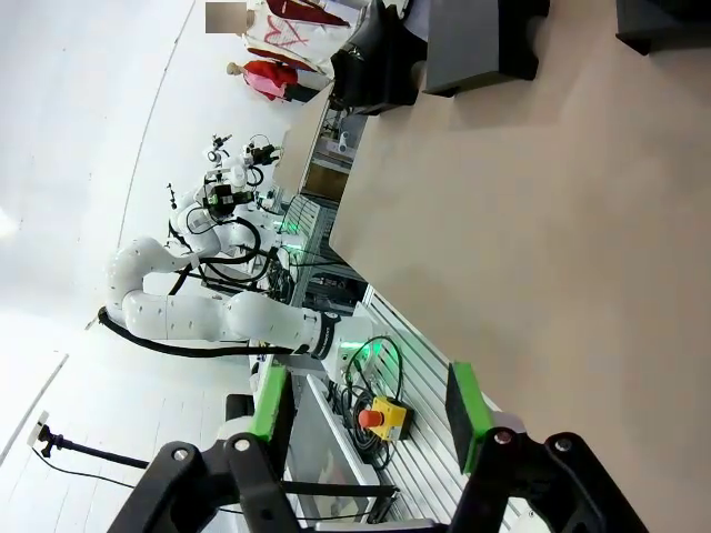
In this image, the depth of the point at (86, 372) is roughly 3.34 metres.
The Euclidean distance from the point at (93, 230) to the point at (252, 504) measures 5.14 metres.
Straight-line distance, the point at (136, 376) to the point at (528, 511): 4.08 metres.
From the point at (86, 372) to the point at (322, 459) it is 3.55 metres.
The distance between the lens and the point at (528, 511) is 0.44 metres.
The point at (93, 230) is farther from the camera than the point at (322, 459) by 3.10 metres.
Relative to the camera, the point at (336, 182) sits at a depth of 3.64 metres.
